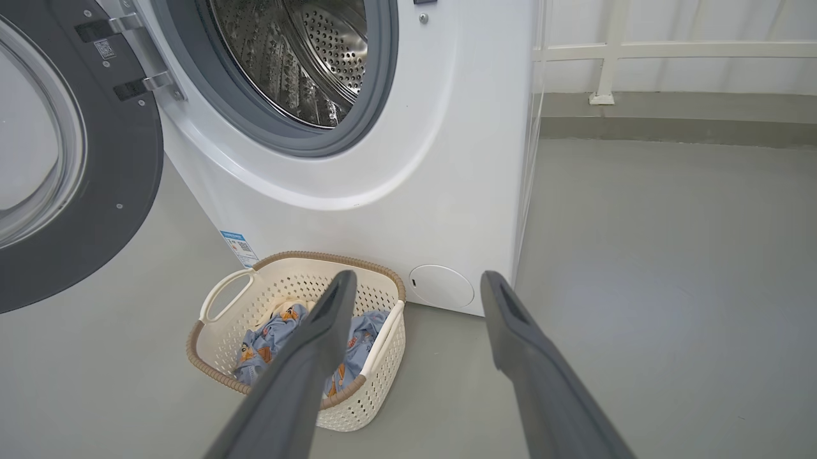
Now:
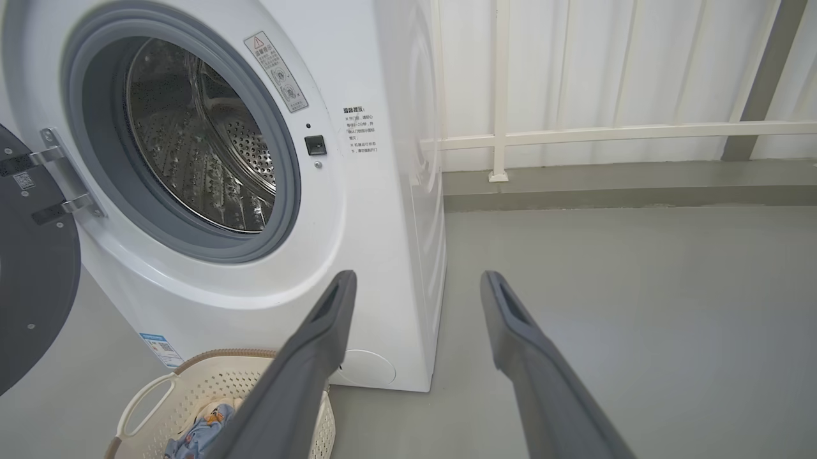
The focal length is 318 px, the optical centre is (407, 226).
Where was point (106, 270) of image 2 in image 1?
[187, 161]
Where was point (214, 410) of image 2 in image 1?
[289, 309]
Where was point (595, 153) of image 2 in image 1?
[729, 78]
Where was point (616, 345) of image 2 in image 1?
[739, 301]
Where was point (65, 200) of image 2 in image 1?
[145, 76]
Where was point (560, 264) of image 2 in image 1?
[671, 204]
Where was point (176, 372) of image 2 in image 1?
[254, 268]
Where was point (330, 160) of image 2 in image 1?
[441, 11]
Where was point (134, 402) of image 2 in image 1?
[215, 289]
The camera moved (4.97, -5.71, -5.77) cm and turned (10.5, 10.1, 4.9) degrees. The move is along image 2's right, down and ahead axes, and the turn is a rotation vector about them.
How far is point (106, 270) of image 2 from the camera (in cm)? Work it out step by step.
Same point in image 1: (187, 161)
Lens distortion: too large to triangulate
Depth: about 51.6 cm
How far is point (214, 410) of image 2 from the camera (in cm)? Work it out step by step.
Same point in image 1: (289, 309)
Lens distortion: small
With the camera's turn undone = (289, 309) rotated by (-10.5, -10.1, -4.9) degrees = (220, 401)
Shift in y = 401 - 410 = -9 px, too small to triangulate
Depth: about 50.6 cm
